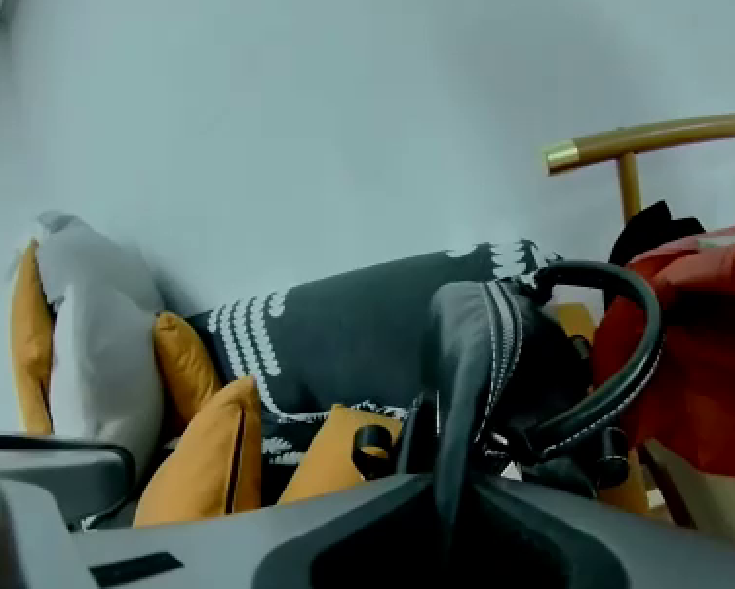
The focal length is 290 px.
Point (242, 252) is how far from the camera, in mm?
The estimated depth of point (242, 252) from the camera is 655mm.

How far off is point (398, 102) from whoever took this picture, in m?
From where the picture was taken, point (398, 102) is about 0.39m away.

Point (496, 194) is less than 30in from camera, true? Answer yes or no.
yes

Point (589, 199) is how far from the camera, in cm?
Measured from the camera, point (589, 199) is 32cm away.

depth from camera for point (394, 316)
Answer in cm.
Along the camera's viewing axis, point (394, 316) is 47cm out.

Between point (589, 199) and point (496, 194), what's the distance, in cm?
The actual distance between point (589, 199) and point (496, 194) is close to 13cm.

